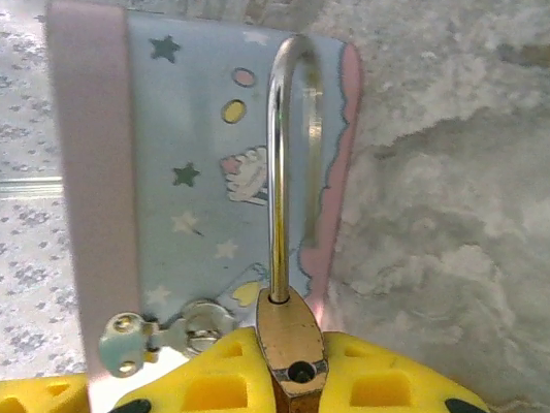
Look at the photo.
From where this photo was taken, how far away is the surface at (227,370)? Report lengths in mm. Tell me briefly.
Roughly 75 millimeters.

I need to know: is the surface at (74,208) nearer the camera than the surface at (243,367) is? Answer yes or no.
no

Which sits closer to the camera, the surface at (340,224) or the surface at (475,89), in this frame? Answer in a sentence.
The surface at (475,89) is in front.

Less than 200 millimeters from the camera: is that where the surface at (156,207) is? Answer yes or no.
yes

